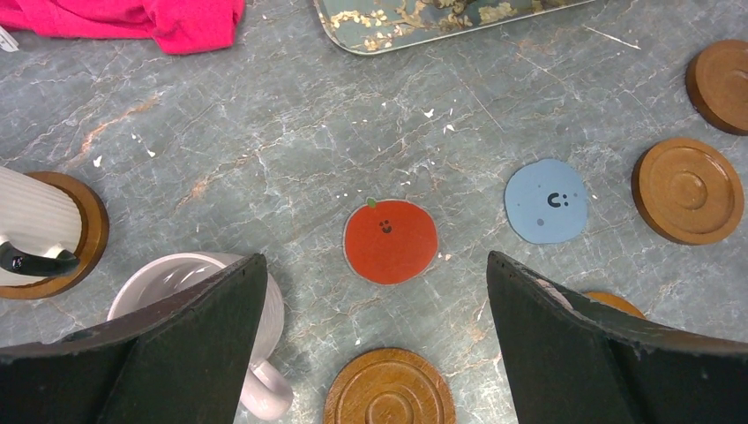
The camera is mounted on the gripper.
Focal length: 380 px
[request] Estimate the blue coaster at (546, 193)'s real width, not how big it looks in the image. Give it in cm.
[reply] 8.3 cm.
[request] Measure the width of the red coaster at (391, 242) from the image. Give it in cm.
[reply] 8.7 cm.
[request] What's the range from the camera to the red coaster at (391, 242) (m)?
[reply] 0.350 m.
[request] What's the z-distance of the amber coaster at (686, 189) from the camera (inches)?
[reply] 14.9 in.
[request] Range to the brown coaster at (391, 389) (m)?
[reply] 0.317 m.
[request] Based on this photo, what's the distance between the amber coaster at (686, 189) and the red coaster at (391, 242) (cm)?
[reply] 30.4 cm.
